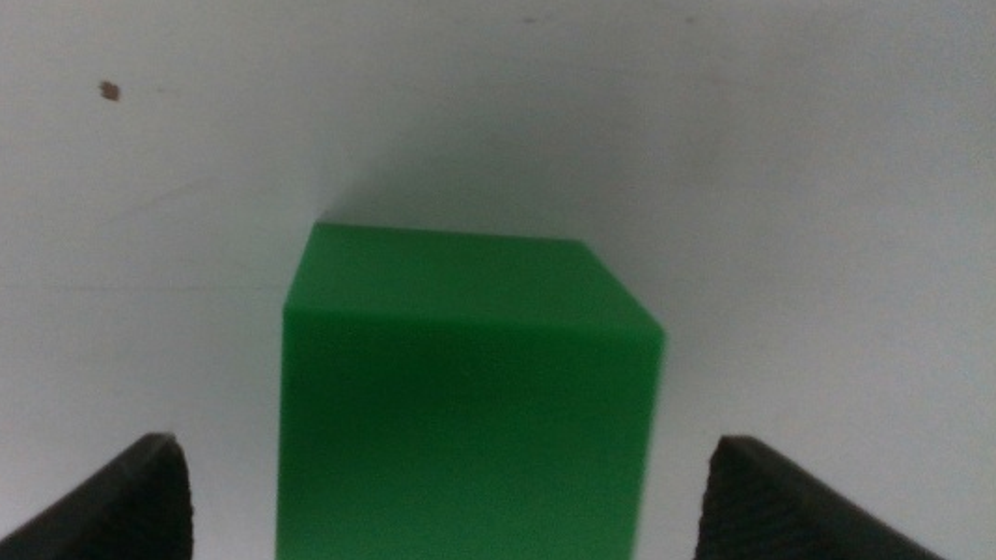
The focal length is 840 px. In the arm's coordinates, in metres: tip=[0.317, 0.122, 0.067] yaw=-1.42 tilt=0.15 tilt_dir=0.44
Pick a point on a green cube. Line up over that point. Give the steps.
Green cube: at (467, 413)
Going straight down, the gripper lands at: (448, 487)
Offset right in the image ≈ 0.003 m
Offset up in the image ≈ 0.012 m
Image right, in the arm's axes = (cos(yaw), sin(yaw)) = (cos(-1.42), sin(-1.42)) = (0.150, -0.989)
Image up, in the arm's axes = (-sin(yaw), cos(yaw)) = (0.989, 0.150)
Move = offset right * image right + offset up * image up = 0.003 * (0.150, -0.989) + 0.012 * (0.989, 0.150) = (0.012, -0.001) m
New position = tip + move = (0.317, 0.122) + (0.012, -0.001) = (0.329, 0.121) m
Distance to move = sqrt(0.012^2 + (-0.001)^2) = 0.012 m
Lined up to begin with (within 0.02 m)? 0.012 < 0.02, so yes
